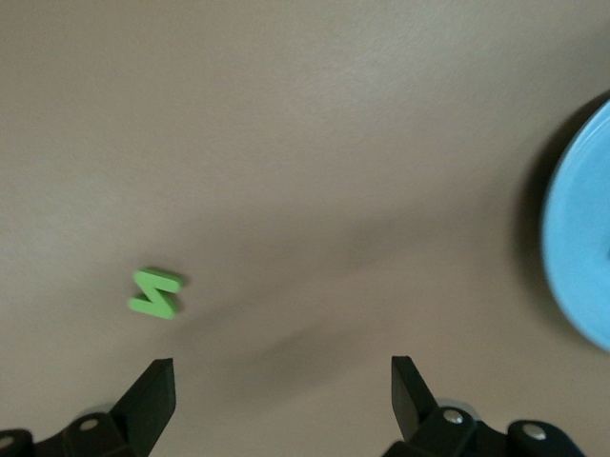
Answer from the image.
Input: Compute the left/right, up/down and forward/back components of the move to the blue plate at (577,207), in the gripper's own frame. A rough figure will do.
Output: It's 19 cm to the right, 7 cm up and 9 cm forward in the gripper's frame.
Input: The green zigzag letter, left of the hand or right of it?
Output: It's left for the green zigzag letter.
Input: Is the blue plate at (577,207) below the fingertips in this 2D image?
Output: No.
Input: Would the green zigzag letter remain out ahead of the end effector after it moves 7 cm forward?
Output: yes
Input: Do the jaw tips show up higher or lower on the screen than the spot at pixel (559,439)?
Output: In the photo, the jaw tips appear higher than the spot at pixel (559,439).
